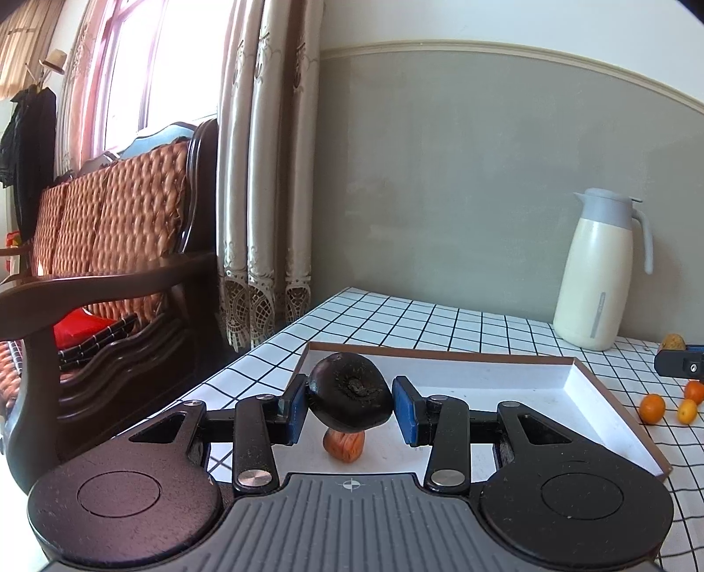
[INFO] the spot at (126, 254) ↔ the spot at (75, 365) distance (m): 0.366
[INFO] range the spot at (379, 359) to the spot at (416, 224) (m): 0.388
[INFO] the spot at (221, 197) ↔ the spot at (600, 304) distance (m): 0.752
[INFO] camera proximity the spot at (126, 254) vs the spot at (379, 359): spot at (379, 359)
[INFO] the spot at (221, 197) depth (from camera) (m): 0.634
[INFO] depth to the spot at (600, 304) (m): 0.434
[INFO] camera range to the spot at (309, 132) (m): 0.610
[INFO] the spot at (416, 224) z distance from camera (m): 0.658
